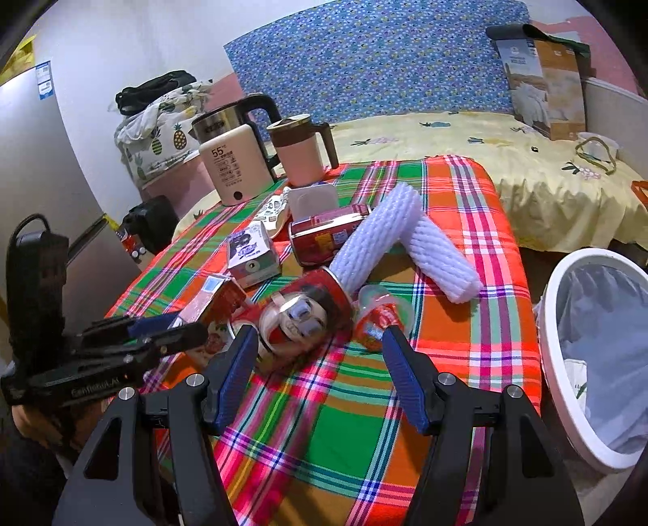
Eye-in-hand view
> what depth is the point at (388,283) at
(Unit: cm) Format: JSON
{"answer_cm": 21.9}
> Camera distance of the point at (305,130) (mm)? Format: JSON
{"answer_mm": 400}
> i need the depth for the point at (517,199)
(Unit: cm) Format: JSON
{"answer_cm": 43.1}
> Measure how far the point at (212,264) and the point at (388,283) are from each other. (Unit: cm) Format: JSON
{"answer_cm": 24.7}
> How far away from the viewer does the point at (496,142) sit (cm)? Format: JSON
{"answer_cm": 63.2}
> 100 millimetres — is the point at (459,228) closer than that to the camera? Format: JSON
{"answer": false}
